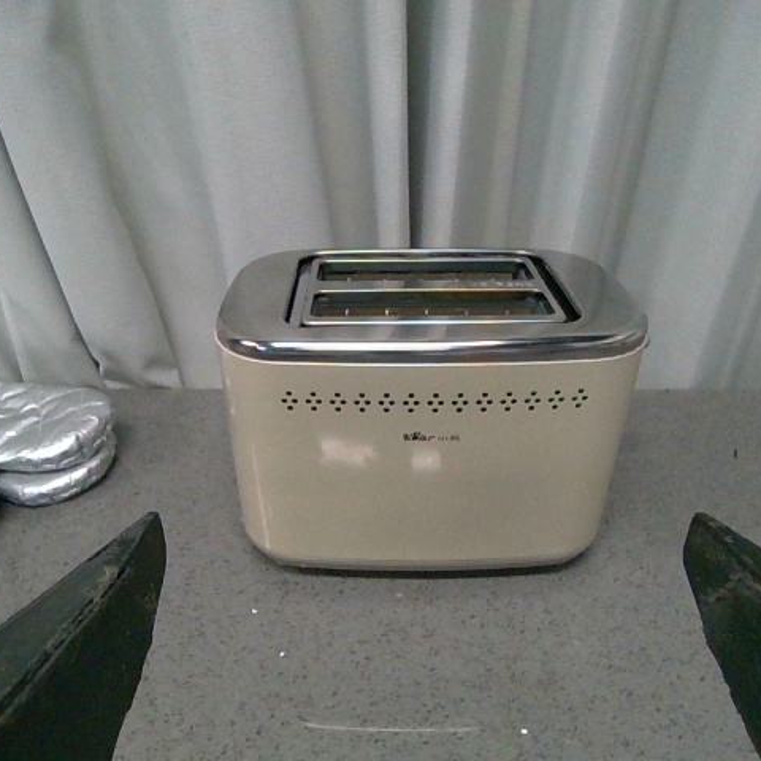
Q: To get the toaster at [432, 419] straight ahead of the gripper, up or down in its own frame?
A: Down
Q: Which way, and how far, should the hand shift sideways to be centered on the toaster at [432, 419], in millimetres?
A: Right 31 millimetres
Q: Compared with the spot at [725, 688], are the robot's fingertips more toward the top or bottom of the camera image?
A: Top
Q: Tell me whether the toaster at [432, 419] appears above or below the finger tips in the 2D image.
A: Above
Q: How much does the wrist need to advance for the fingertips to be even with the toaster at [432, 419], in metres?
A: 0.218 metres
